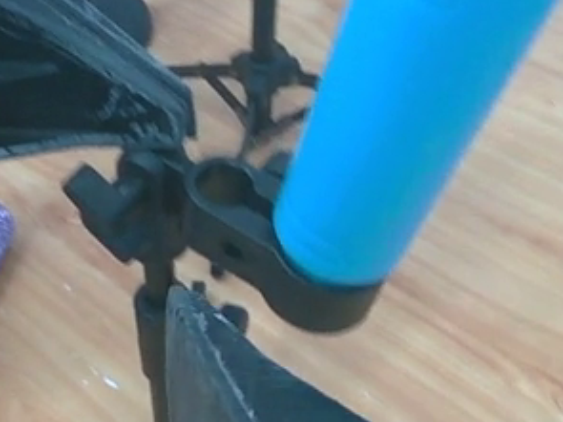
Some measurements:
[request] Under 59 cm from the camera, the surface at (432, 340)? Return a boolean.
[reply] True
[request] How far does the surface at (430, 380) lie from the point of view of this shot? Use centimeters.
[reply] About 43.8 cm.
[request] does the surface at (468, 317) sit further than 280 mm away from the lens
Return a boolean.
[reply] True
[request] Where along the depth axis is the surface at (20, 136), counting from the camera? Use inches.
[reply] The surface at (20, 136) sits about 8.4 in away.
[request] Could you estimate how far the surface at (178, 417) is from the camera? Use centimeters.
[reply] Maybe 11.9 cm.
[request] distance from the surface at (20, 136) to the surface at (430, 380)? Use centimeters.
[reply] It's about 28.5 cm.
